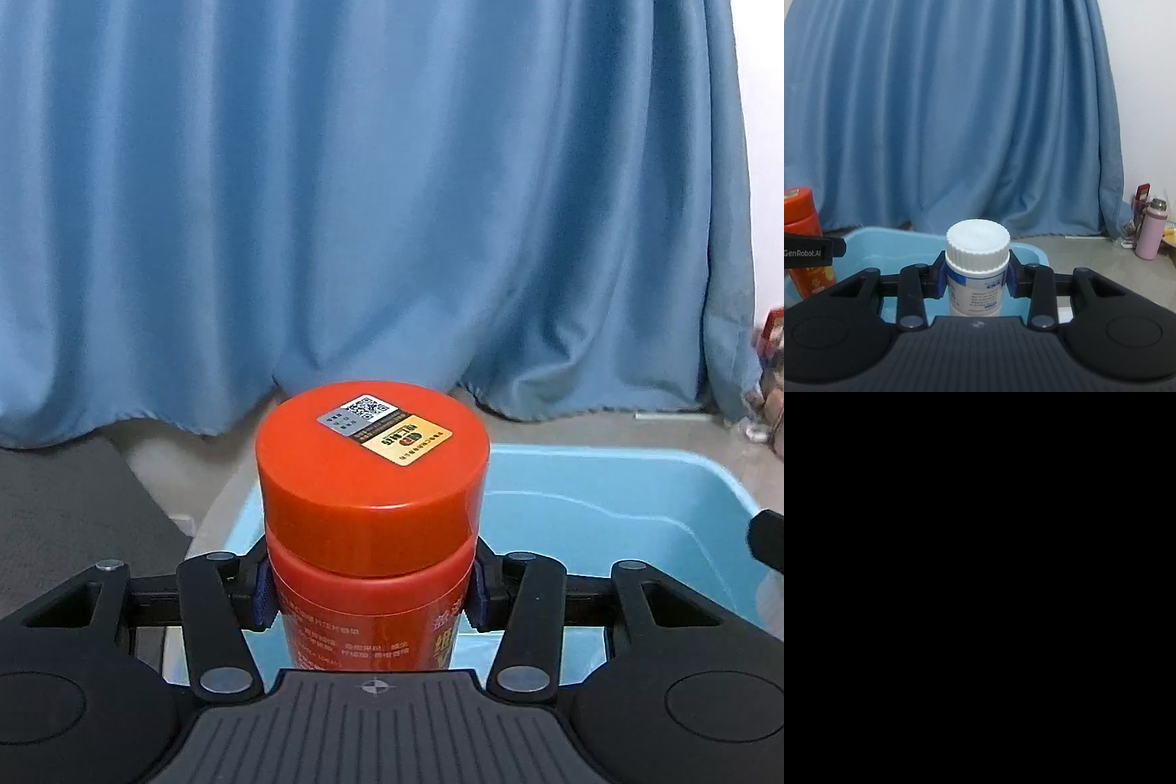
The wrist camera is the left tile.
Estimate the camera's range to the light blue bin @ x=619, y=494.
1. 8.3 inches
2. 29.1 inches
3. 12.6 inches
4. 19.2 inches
3
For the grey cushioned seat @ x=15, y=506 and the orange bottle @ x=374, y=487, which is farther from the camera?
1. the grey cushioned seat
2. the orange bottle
1
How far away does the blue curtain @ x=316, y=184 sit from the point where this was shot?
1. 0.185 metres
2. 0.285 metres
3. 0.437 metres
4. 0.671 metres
4
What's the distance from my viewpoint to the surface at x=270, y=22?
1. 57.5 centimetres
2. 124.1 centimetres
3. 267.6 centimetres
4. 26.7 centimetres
1
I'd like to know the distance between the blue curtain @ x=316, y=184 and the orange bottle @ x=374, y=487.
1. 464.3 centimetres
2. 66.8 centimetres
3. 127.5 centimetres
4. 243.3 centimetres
2
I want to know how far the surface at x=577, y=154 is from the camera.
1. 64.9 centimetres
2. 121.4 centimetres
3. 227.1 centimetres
1
